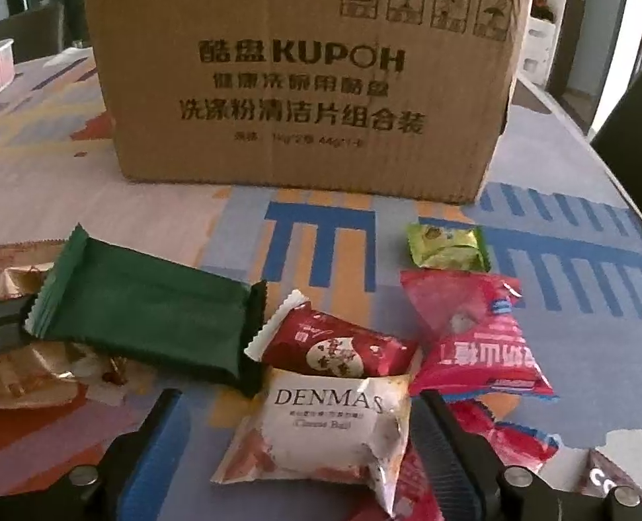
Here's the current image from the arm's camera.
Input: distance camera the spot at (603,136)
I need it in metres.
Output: 0.607 m.
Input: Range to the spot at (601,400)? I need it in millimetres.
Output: 146 mm.
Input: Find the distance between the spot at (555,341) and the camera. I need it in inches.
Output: 6.7 in.
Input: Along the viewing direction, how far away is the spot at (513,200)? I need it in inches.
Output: 9.9 in.
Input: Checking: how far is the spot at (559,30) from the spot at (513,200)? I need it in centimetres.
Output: 342.7 cm.
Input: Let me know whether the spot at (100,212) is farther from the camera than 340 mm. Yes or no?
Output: No.
